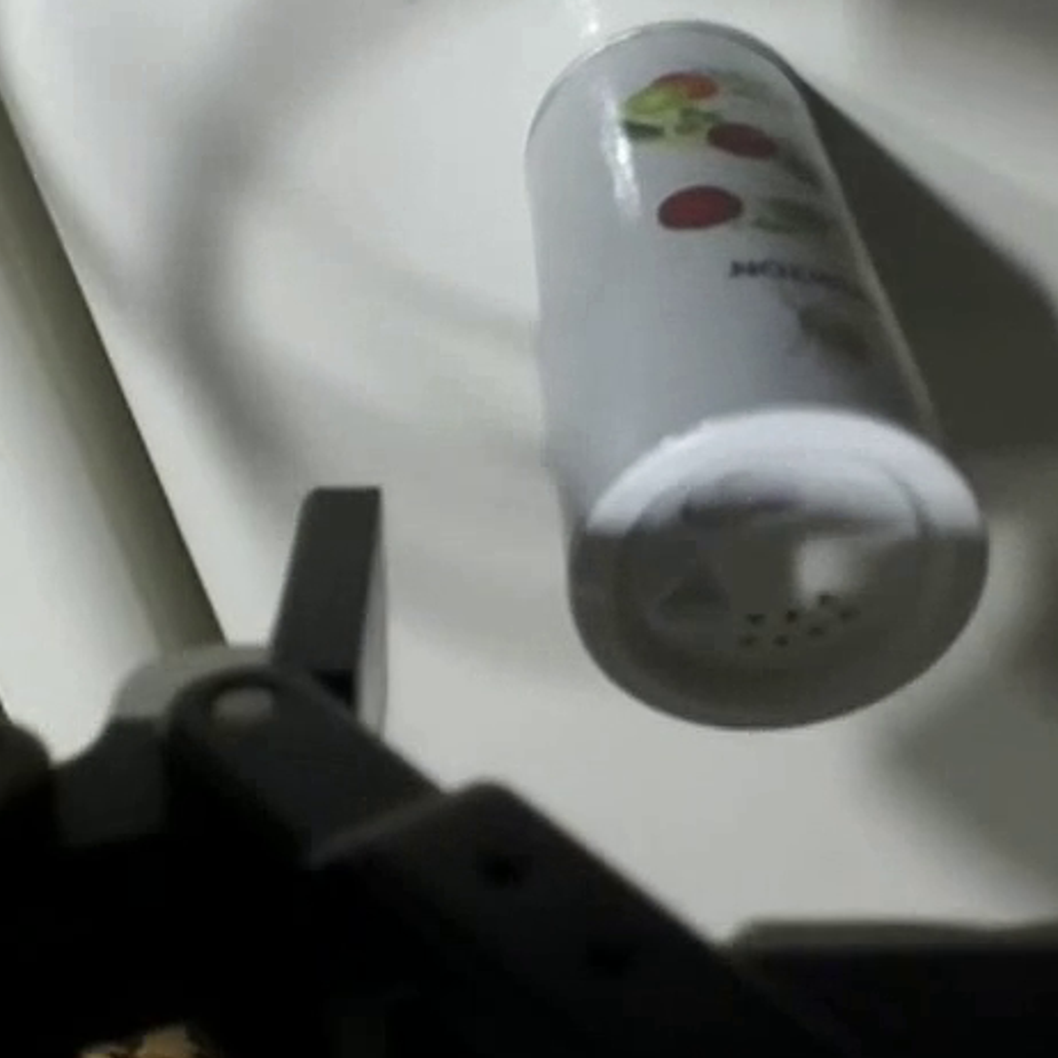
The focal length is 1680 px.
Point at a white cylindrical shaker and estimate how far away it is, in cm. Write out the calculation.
Location: (777, 530)
Opposite edges: (549, 452), (889, 309)
Apparent size = sqrt((889 - 549)^2 + (452 - 309)^2) = 369 px
Physical size: about 3.7 cm
Distance = focal length * physical size / apparent size = 1680 * 3.7 / 369 = 16.8 cm
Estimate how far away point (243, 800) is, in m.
0.107
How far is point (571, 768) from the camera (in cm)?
29.8
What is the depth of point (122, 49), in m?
0.225
